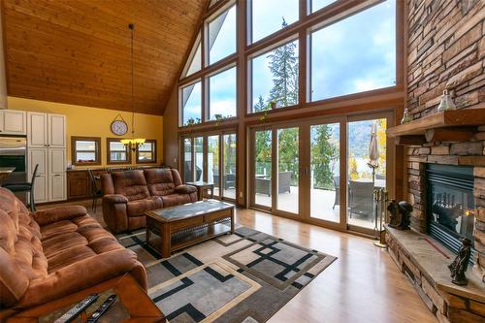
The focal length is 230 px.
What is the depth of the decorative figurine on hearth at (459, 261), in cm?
170.5
